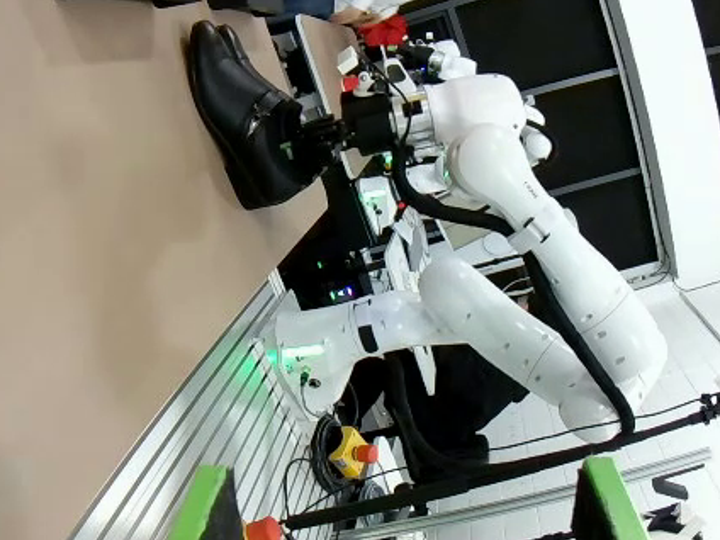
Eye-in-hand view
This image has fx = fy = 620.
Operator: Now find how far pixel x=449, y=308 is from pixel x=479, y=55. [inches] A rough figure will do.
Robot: 132 inches
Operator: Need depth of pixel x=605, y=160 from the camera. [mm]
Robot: 3914 millimetres
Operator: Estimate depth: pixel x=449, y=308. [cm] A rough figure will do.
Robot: 98 centimetres
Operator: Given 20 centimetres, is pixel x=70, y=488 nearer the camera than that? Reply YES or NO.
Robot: NO
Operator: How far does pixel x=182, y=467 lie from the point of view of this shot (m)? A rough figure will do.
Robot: 0.74 metres
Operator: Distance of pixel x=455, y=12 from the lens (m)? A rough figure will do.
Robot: 3.83 metres
